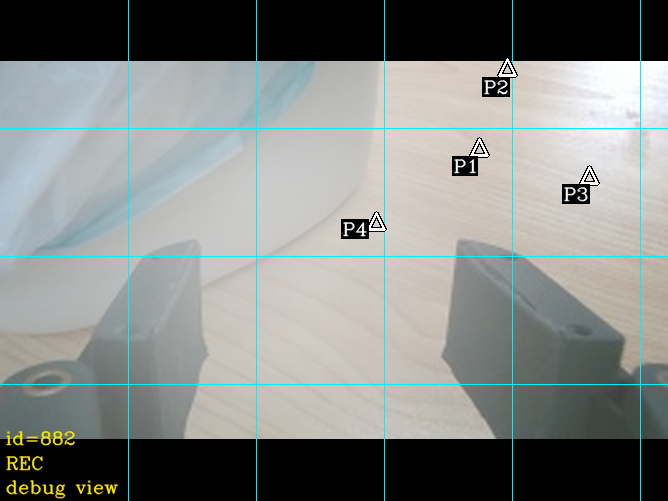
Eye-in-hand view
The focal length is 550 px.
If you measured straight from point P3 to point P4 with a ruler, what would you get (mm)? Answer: Roughly 87 millimetres.
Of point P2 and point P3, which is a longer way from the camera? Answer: Point P2.
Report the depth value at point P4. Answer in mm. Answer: Roughly 212 millimetres.
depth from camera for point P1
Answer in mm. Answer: Roughly 241 millimetres.
